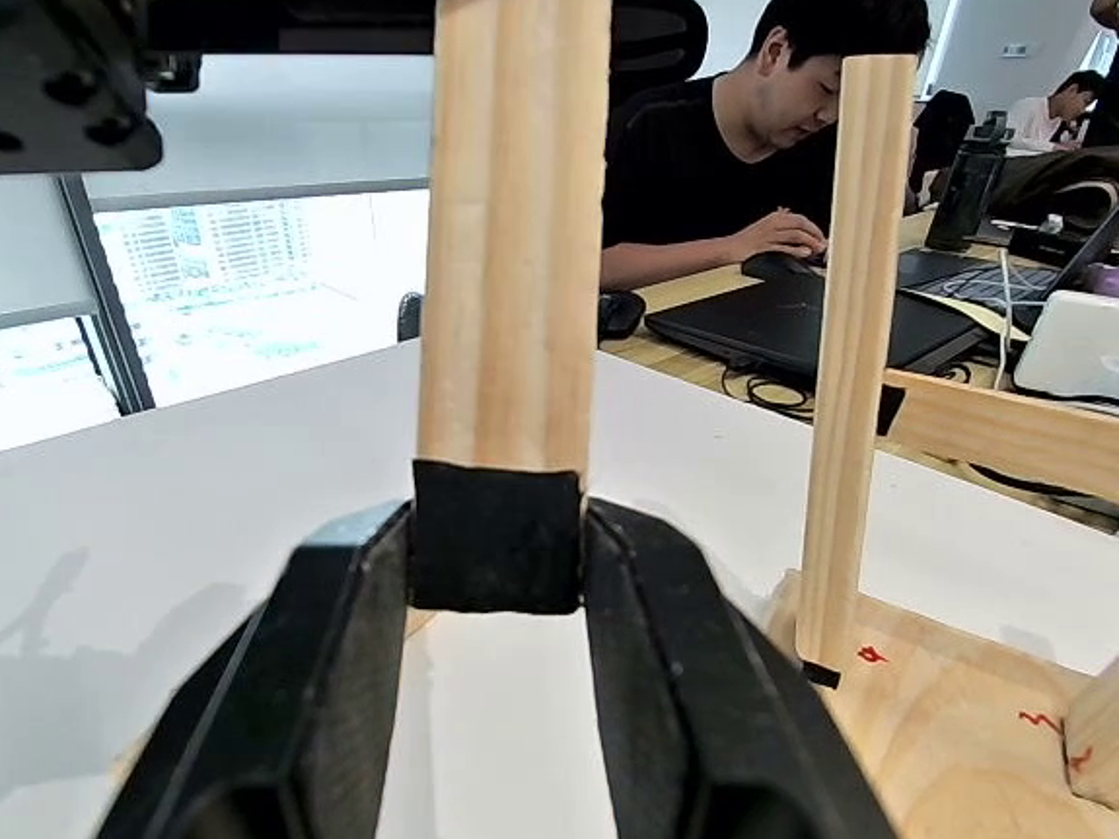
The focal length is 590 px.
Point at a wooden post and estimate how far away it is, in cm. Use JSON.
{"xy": [870, 180], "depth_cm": 18.3}
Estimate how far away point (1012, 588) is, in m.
0.32
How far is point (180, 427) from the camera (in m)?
0.46
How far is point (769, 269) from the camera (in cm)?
88.8
